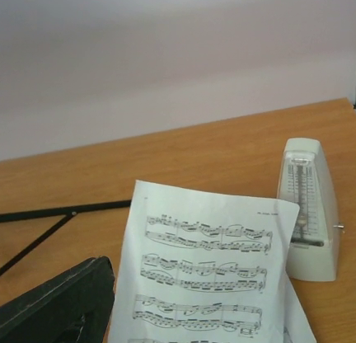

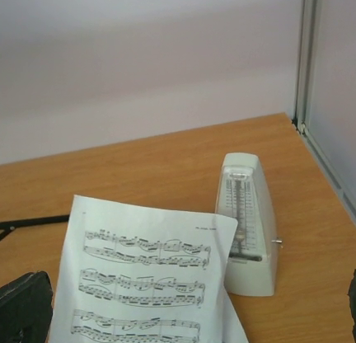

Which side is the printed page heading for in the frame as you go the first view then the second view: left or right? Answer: left
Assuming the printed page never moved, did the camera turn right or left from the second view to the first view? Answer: left
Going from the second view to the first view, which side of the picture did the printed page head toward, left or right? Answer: right
